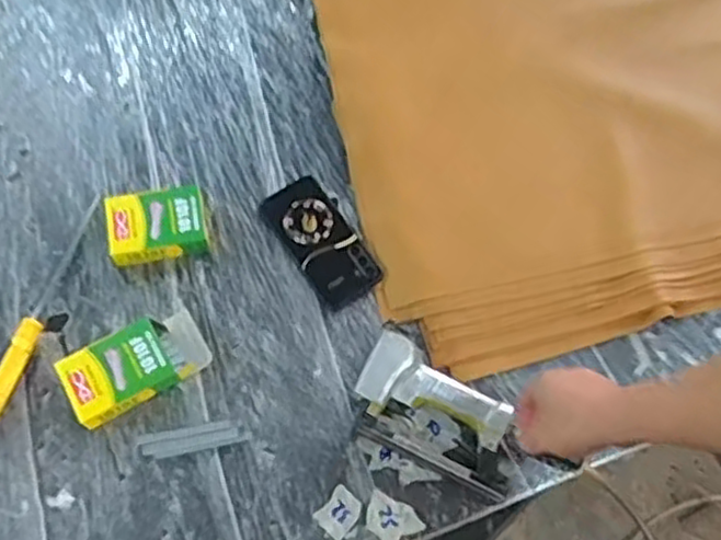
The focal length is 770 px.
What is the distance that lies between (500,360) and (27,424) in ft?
1.715

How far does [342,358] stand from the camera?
0.878 metres

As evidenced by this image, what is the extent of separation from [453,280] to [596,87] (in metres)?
0.351

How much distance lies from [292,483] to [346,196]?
1.143 feet

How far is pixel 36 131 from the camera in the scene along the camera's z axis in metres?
0.958

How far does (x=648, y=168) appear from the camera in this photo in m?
0.974

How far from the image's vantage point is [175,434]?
0.832 m

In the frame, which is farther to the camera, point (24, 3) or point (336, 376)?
point (24, 3)

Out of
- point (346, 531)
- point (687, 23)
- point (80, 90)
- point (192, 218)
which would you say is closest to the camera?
point (346, 531)

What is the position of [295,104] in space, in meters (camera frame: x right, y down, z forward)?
(-0.085, -0.216, 0.999)

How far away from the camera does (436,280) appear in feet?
2.998

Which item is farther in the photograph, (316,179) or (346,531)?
(316,179)

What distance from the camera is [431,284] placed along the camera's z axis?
0.913 m

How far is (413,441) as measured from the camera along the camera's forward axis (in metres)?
0.829

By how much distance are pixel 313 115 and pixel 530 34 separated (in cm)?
32.6

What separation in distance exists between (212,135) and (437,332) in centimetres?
38.0

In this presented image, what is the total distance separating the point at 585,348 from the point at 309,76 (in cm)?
49.3

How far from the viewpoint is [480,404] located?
2.735 ft

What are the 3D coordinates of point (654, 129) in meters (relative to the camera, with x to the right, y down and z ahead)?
(0.385, -0.184, 1.002)

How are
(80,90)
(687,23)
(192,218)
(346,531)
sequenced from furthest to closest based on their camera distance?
(687,23) → (80,90) → (192,218) → (346,531)

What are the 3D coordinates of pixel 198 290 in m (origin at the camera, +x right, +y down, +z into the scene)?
(-0.189, 0.024, 0.897)

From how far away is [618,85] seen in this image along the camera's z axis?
3.370ft
